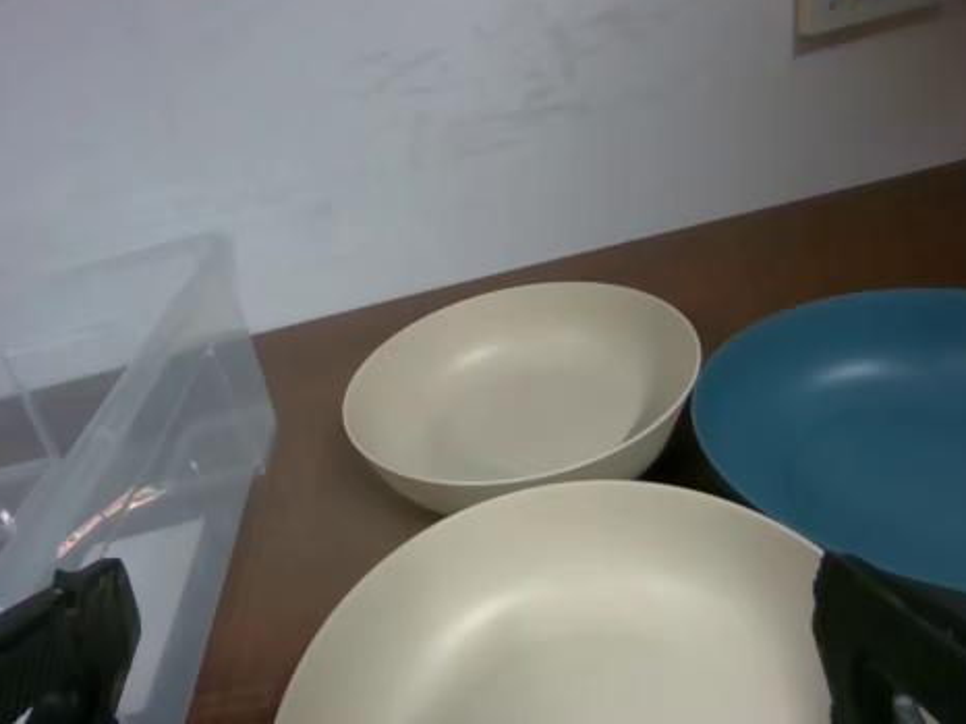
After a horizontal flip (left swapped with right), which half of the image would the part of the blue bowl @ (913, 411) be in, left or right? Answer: left
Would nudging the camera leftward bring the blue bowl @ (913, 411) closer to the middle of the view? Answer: no
